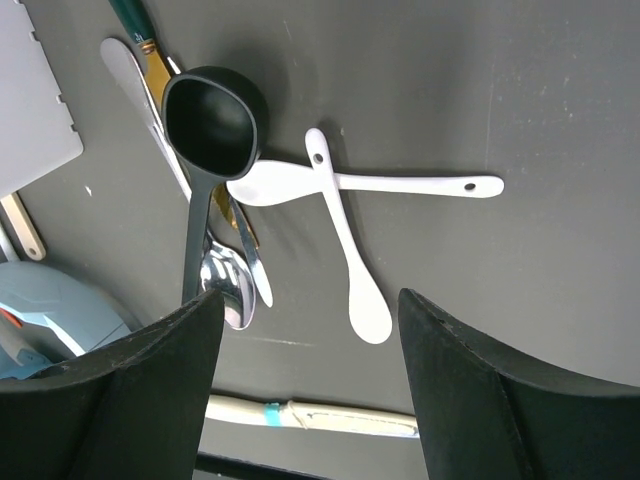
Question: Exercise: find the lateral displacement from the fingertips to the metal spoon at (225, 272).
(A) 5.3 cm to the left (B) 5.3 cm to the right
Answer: A

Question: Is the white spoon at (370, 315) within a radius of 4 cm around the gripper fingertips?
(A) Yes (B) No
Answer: B

